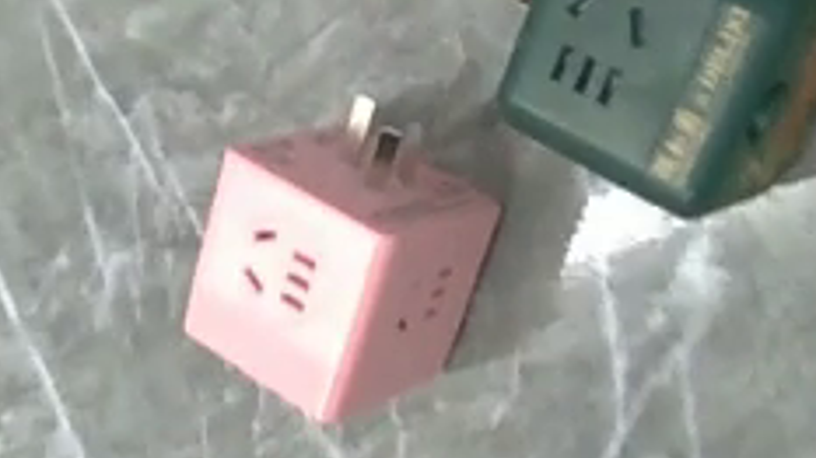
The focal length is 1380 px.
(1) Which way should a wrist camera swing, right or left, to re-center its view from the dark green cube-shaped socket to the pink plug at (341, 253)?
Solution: left
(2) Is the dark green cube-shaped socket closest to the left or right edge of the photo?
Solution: right
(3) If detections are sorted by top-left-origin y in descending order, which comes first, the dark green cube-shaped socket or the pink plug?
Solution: the pink plug
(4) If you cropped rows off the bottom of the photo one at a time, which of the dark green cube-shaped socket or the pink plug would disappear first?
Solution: the pink plug
